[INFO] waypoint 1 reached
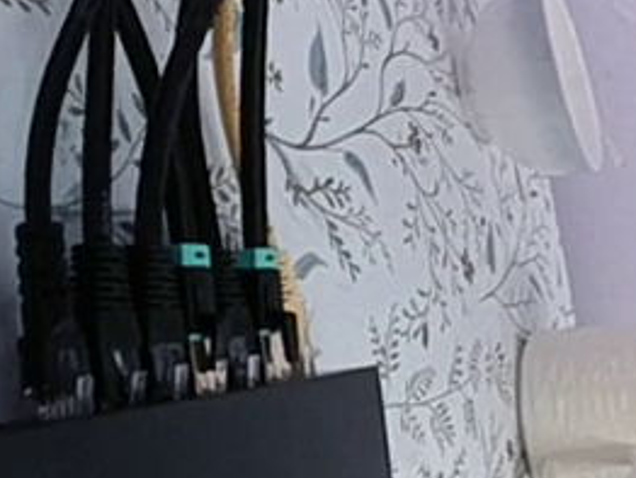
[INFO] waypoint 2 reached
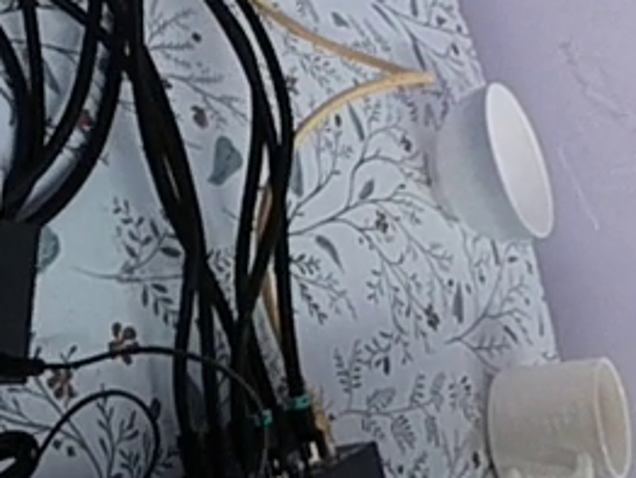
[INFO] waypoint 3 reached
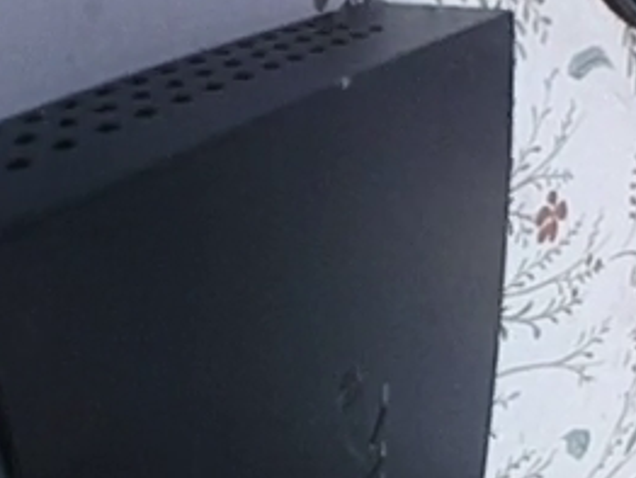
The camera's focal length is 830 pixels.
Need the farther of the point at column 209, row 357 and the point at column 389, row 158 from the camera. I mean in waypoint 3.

point at column 389, row 158

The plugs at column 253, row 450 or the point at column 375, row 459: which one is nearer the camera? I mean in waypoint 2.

plugs at column 253, row 450

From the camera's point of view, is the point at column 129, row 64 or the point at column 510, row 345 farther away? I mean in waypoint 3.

point at column 510, row 345

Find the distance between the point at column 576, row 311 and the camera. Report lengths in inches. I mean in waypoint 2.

32

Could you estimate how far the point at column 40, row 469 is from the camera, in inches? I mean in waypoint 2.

10

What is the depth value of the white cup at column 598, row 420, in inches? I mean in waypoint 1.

17

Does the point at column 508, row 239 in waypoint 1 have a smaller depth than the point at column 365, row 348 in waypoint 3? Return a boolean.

false

